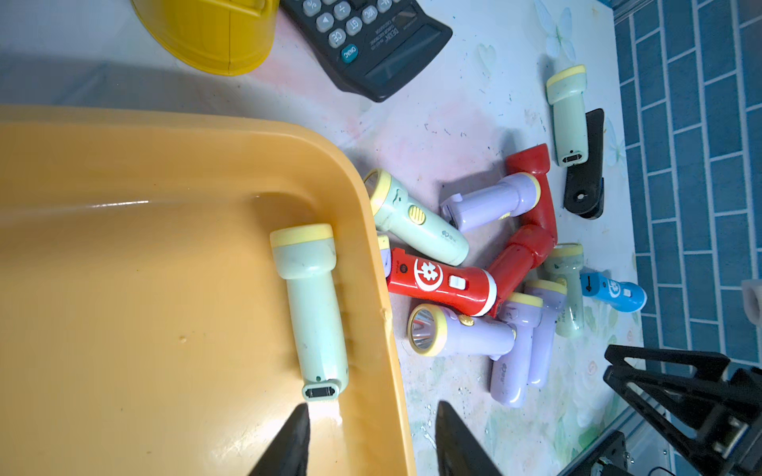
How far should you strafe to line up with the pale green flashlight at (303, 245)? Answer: It's 4.8 centimetres to the left.
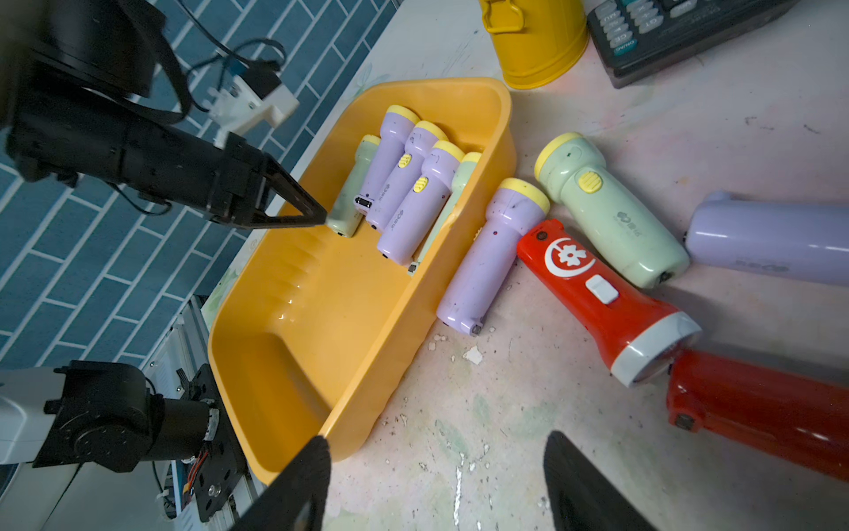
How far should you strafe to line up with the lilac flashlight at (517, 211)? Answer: It's 6.7 centimetres to the right.
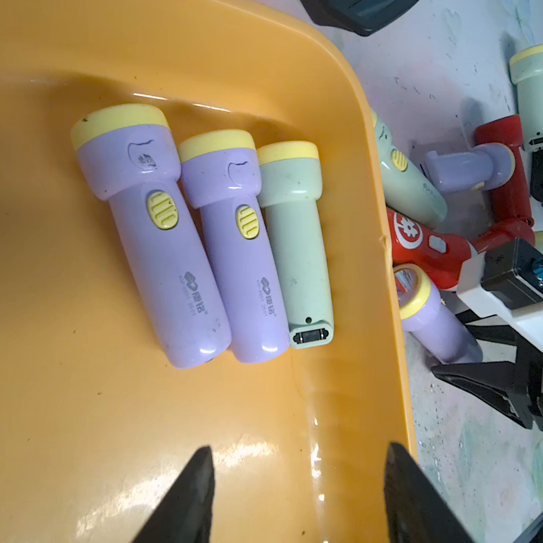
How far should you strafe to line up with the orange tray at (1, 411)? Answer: It's 13.5 centimetres to the left.
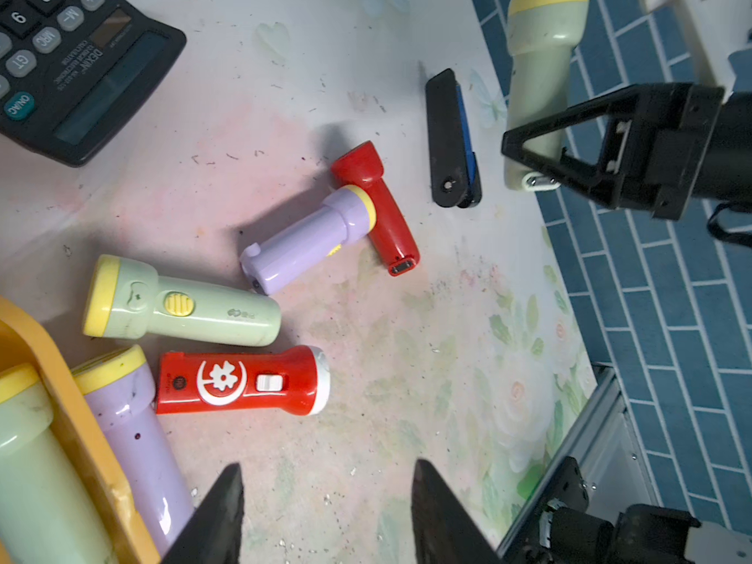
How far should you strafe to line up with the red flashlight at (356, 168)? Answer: It's 2.5 centimetres to the right.
